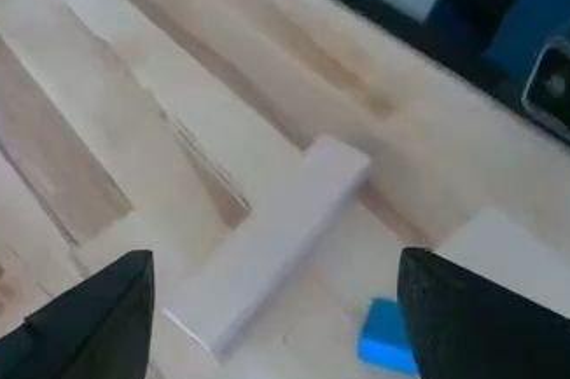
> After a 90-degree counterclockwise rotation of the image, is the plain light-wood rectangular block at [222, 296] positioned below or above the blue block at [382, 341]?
Below.
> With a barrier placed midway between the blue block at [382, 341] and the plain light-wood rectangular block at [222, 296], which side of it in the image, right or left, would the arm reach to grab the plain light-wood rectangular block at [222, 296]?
Left.
